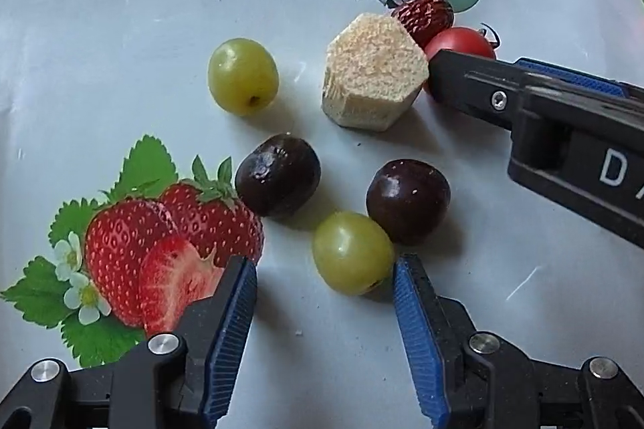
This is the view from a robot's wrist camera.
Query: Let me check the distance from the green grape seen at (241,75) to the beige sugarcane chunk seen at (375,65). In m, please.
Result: 0.043
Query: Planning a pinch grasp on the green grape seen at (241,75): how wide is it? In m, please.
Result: 0.023
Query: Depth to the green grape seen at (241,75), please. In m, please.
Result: 0.130
